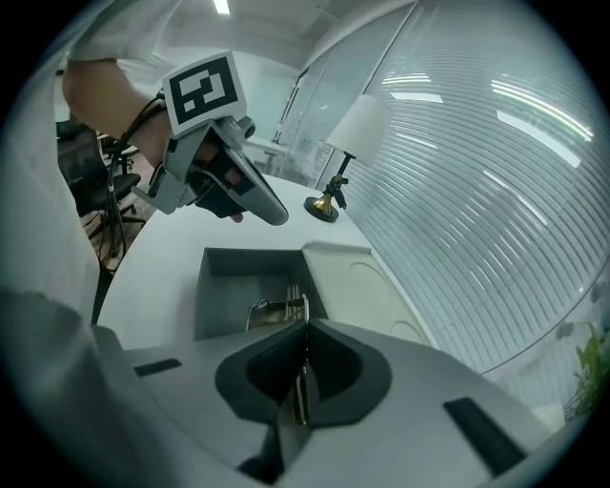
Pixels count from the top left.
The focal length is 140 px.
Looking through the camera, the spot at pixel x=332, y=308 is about 14 cm away.
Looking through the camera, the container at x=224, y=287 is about 17 cm away.
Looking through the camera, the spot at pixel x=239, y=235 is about 27 cm away.
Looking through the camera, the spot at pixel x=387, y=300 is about 18 cm away.
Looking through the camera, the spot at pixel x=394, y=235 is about 44 cm away.
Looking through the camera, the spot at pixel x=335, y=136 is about 34 cm away.
